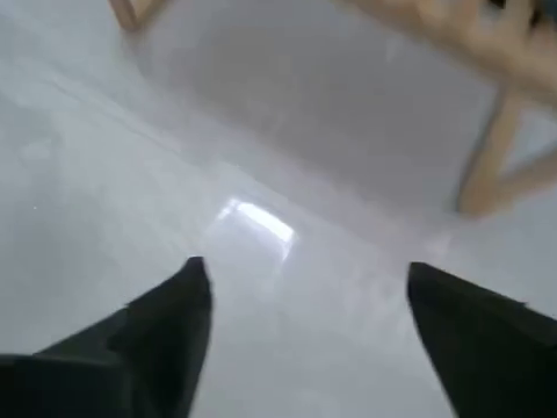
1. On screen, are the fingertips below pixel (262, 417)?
no
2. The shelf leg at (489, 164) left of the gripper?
no
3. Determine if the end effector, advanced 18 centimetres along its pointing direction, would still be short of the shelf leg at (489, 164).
yes
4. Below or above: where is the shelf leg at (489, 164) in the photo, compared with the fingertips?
above
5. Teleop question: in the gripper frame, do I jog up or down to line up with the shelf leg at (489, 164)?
down
